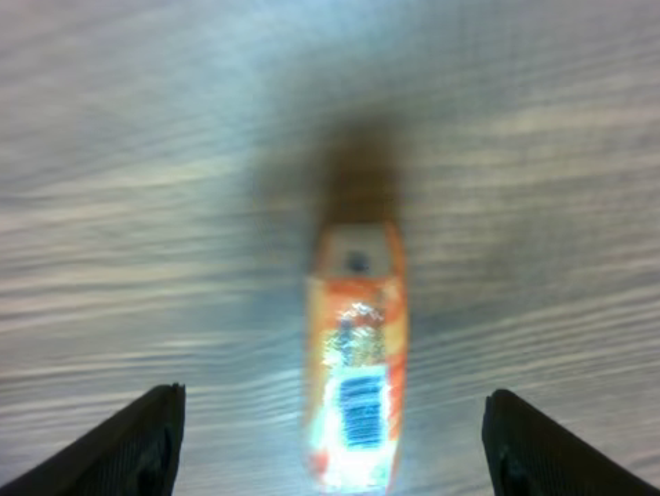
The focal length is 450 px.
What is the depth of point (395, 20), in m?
0.140
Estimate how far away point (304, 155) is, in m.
0.154
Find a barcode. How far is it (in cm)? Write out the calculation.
Position in the image: (361, 390)
Opposite edges: (342, 411), (380, 412)
Size in pixels = √((380 − 342)² + (412 − 411)²) = 38 px
True size ≈ 1.1 cm
Depth = focal length × true size / size in pixels = 450 × 1.1 / 38 = 13.0 cm
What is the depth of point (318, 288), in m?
0.117
